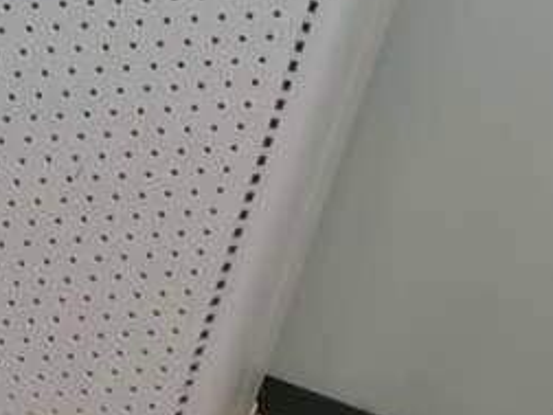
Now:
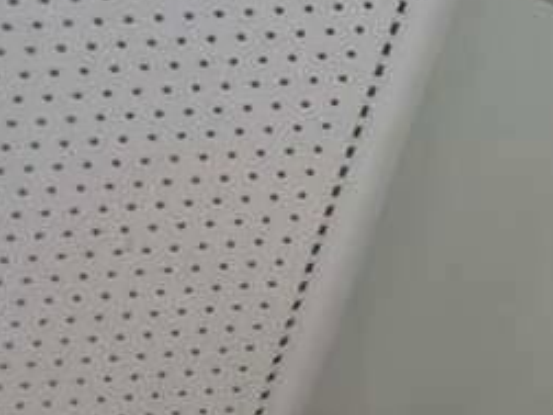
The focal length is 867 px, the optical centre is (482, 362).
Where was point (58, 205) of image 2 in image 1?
[12, 131]
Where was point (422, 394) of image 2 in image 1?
[398, 343]
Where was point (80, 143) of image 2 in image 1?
[32, 72]
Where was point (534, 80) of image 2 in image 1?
[509, 35]
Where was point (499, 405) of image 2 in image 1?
[473, 356]
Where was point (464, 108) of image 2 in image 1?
[440, 62]
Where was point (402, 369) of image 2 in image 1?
[379, 319]
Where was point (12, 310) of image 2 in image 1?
out of view
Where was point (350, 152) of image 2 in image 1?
[287, 84]
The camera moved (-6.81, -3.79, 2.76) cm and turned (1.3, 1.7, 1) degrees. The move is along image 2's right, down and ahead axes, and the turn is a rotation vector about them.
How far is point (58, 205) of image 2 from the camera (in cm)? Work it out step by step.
In image 1: (12, 131)
Lens distortion: small
Corrected for the turn = (12, 131) rotated by (-1.3, -1.7, -1) degrees = (-23, 157)
Parallax in x = -23 - 58 = -81 px
Pixels from centre = -23 - 482 = -505 px
Depth = (focal length * move right - pixels from centre * move ahead) / parallax = (867 * (-6.81) - (-505) * 2.76) / (-81) = (-5904.27 - (-1393.8)) / (-81) = -4510.47 / (-81) = 55.7 cm
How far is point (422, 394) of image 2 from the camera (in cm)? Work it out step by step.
In image 1: (398, 343)
Lens distortion: small
Corrected for the turn = (398, 343) rotated by (-1.3, -1.7, -1) degrees = (372, 364)
Parallax in x = 372 - 422 = -50 px
Pixels from centre = 372 - 482 = -110 px
Depth = (focal length * move right - pixels from centre * move ahead) / parallax = (867 * (-6.81) - (-110) * 2.76) / (-50) = (-5904.27 - (-303.6)) / (-50) = -5600.67 / (-50) = 112.0 cm
